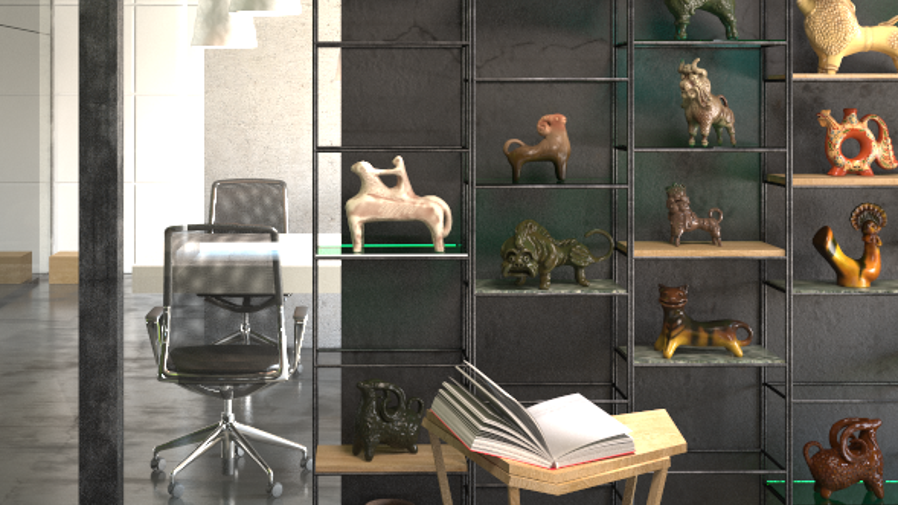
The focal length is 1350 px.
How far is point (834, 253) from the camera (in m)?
4.293
